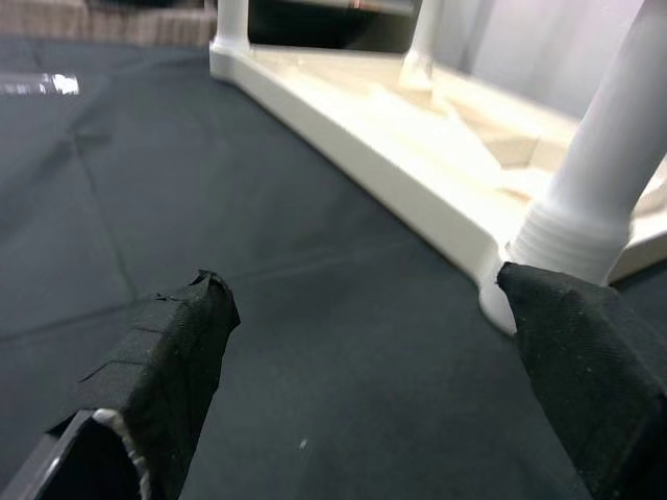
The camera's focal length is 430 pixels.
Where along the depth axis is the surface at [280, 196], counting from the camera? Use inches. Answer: 12.3 inches
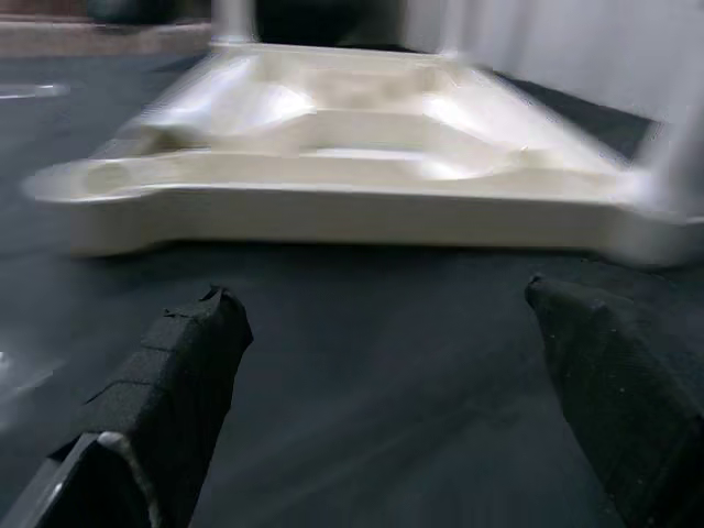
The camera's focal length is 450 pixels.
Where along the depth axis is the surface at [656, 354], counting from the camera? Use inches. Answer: 2.6 inches
